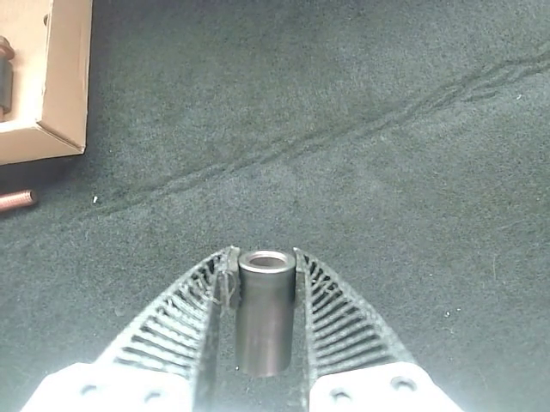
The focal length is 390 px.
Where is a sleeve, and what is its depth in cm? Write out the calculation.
Position in the image: (265, 317)
Edge pixels: (261, 376), (269, 250)
Size in pixels = sqrt((269 - 261)^2 + (376 - 250)^2) = 126 px
Real size ≈ 4.0 cm
Distance from the camera = focal length * real size / size in pixels = 390 * 4.0 / 126 = 12.4 cm
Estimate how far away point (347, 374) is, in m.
0.079
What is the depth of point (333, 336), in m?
0.092
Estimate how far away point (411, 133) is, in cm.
21.4
